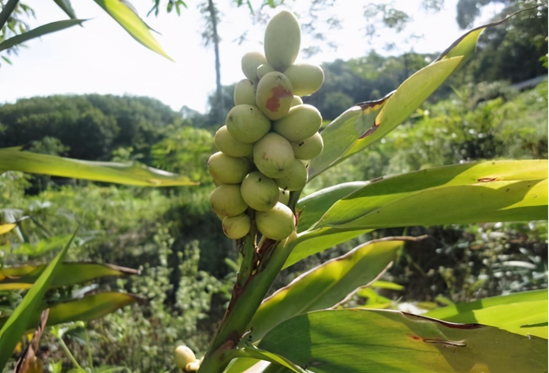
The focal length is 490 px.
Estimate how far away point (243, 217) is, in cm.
22.0
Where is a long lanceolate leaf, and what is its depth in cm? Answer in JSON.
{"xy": [391, 106], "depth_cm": 23.9}
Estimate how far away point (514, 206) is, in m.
0.222
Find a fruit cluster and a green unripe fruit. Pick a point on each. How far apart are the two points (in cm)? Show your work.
Fruit cluster: pixel (267, 136), depth: about 21.3 cm
Green unripe fruit: pixel (282, 40), depth: about 21.7 cm
Offset across the image: about 4.3 cm
Depth offset = 21.7 - 21.3 = 0.4 cm
Distance = sqrt(offset across the image^2 + depth offset^2) = sqrt(4.3^2 + 0.4^2) = 4.3 cm
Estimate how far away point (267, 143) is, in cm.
20.9
